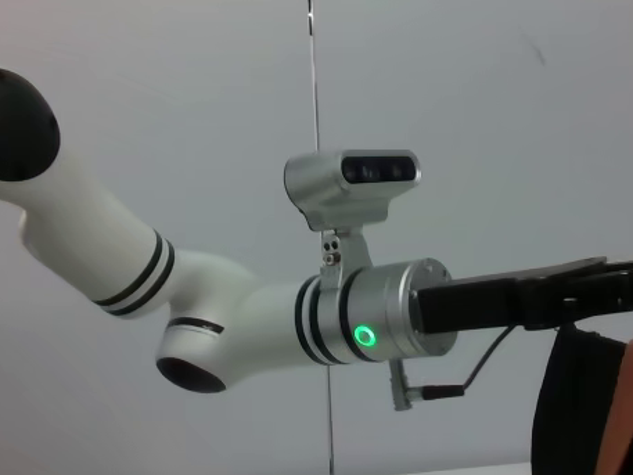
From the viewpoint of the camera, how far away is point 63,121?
0.767 m

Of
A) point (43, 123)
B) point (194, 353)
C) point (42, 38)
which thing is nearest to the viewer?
point (43, 123)

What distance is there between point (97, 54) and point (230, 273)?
31.7 centimetres

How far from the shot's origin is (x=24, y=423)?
79.3cm

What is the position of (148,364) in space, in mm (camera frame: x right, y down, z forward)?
(-156, 119, 803)

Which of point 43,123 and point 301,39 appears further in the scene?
point 301,39

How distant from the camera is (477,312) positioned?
43.9 centimetres

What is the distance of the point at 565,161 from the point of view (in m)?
0.839

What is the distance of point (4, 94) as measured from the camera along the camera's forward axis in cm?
44.3

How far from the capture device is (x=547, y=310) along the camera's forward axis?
0.417 metres

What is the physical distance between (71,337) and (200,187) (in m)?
0.180

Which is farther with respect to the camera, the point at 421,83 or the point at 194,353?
the point at 421,83

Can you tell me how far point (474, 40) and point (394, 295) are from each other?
435 mm

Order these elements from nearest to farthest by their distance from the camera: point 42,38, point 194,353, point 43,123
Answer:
point 43,123, point 194,353, point 42,38

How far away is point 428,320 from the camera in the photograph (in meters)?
0.455

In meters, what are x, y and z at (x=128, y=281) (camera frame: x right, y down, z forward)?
(-0.112, 0.026, 0.513)

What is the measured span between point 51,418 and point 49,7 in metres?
0.371

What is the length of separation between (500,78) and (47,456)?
56.0cm

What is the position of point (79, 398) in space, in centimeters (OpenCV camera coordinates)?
(-21.7, 14.8, 79.7)

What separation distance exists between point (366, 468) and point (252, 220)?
0.883 feet

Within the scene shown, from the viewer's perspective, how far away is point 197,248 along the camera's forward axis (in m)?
0.789

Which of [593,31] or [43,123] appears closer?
[43,123]

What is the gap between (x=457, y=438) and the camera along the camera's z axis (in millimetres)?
842
